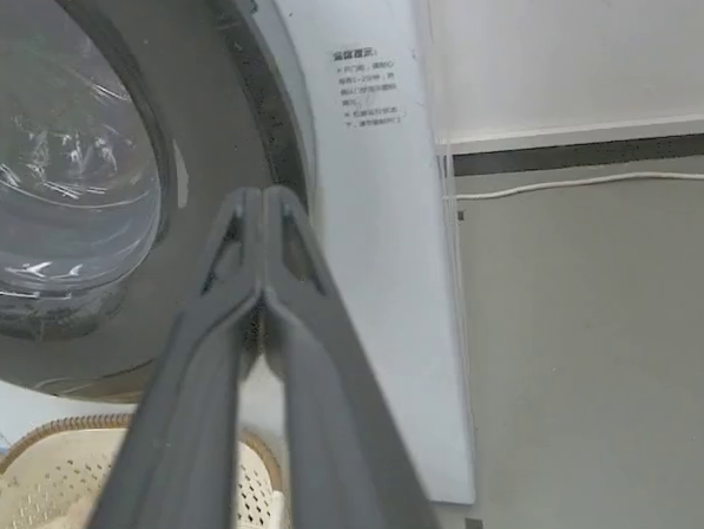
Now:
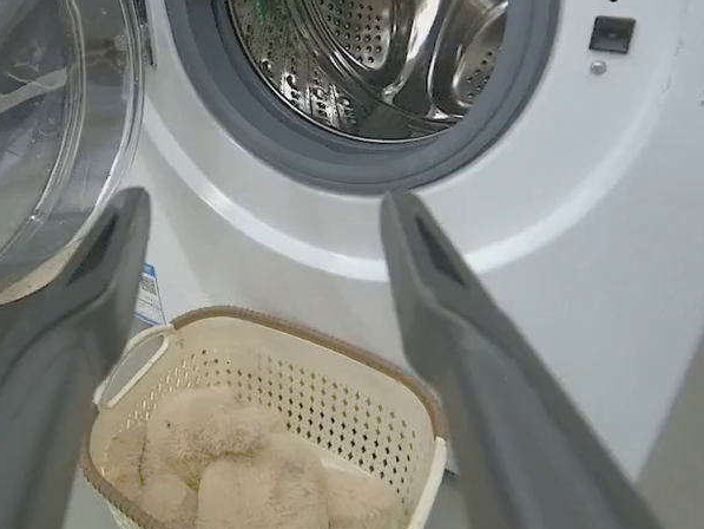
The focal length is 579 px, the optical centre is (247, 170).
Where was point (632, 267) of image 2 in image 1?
[370, 281]
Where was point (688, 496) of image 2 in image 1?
[541, 412]
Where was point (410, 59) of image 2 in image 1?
hidden
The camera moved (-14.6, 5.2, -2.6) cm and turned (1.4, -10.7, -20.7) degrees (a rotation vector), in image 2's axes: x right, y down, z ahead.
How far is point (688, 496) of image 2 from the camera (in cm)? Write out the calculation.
Same point in image 1: (541, 412)
Lens distortion: too large to triangulate
Depth ≈ 56.4 cm
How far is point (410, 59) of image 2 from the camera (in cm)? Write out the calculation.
Same point in image 1: hidden, so can't triangulate
Depth ≈ 82.4 cm
